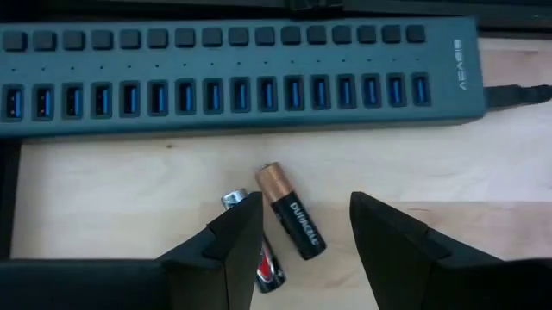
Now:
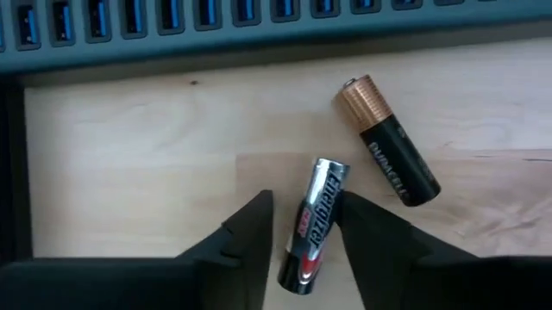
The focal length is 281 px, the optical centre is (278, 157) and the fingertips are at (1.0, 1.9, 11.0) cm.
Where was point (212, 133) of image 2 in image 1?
[182, 185]
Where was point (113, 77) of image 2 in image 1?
[104, 139]
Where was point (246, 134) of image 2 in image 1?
[208, 187]
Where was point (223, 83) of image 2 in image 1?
[192, 147]
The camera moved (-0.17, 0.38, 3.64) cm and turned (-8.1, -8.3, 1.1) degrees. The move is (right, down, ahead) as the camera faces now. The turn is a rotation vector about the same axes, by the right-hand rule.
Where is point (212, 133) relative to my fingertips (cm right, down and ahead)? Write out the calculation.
Same point in image 1: (182, 185)
Lens distortion: small
Without the rotation = (182, 185) rotated by (8.1, 8.3, -1.1) degrees = (226, 146)
Parallax in x = 226 - 212 = 14 px
Pixels from centre = 226 - 278 = -52 px
Depth = (focal length · move right - pixels from centre · move ahead) / parallax = (281 · (-0.17) - (-52) · 3.64) / 14 = (-47.77 - (-189.28)) / 14 = 141.51 / 14 = 10.1 cm
Right of the camera = (x - centre x) · depth / focal length = (212 - 278) · 10.1 / 281 = -2.4 cm
Down from the camera = (y - centre y) · depth / focal length = (133 - 157) · 10.1 / 281 = -0.9 cm
Offset = (right, down, depth) - fingertips = (-2.4, -0.9, 10.1) - (1.0, 1.9, 11.0) = (-3.4, -2.8, -0.9) cm
Between the fingers? no
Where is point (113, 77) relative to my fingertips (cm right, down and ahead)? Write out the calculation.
Same point in image 1: (104, 139)
Lens distortion: small
Without the rotation = (104, 139) rotated by (8.1, 8.3, -1.1) degrees = (153, 104)
Parallax in x = 153 - 113 = 40 px
Pixels from centre = 153 - 278 = -125 px
Depth = (focal length · move right - pixels from centre · move ahead) / parallax = (281 · (-0.17) - (-125) · 3.64) / 40 = (-47.77 - (-455)) / 40 = 407.23 / 40 = 10.2 cm
Right of the camera = (x - centre x) · depth / focal length = (113 - 278) · 10.2 / 281 = -6.0 cm
Down from the camera = (y - centre y) · depth / focal length = (77 - 157) · 10.2 / 281 = -2.9 cm
Offset = (right, down, depth) - fingertips = (-6.0, -2.9, 10.2) - (1.0, 1.9, 11.0) = (-7.0, -4.8, -0.8) cm
Between the fingers? no
